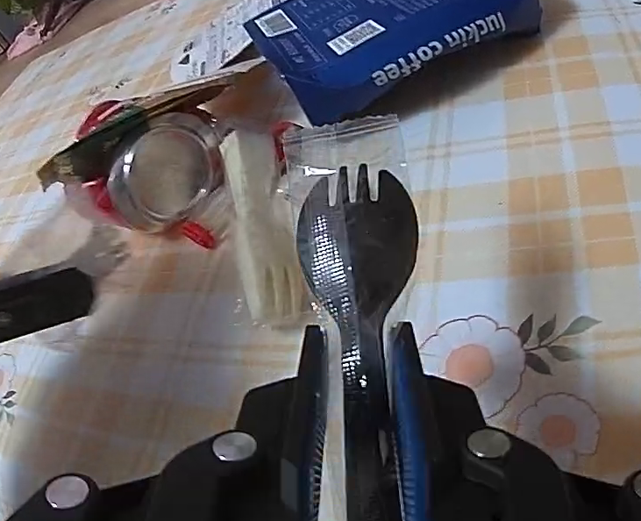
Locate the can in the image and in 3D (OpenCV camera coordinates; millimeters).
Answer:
[154, 184], at (-83, -37, 260)

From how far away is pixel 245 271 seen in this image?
0.714 feet

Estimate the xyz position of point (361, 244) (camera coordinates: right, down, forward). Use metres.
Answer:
(0.010, -0.004, 0.125)

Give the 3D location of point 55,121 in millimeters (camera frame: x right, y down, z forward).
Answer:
(-275, -137, 497)

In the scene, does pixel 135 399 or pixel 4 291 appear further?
pixel 135 399

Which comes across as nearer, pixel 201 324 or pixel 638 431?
pixel 638 431

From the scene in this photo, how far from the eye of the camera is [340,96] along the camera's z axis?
24.9 cm

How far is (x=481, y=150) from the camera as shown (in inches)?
9.17

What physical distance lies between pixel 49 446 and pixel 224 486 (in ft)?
0.674

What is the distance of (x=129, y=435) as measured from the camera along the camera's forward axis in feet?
0.710

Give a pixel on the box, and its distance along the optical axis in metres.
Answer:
(400, 26), 0.248 metres

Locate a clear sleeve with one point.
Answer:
(356, 246)

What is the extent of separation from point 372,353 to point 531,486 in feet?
0.166

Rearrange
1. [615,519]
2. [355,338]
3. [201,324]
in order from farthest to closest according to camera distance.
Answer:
[201,324] > [355,338] > [615,519]

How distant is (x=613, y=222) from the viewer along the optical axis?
18.3cm

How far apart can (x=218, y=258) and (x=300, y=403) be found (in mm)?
178

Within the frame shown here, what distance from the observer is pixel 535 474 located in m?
0.072

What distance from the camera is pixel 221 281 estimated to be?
250 millimetres

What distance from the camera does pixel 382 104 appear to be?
283mm

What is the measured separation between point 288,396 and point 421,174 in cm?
16.6
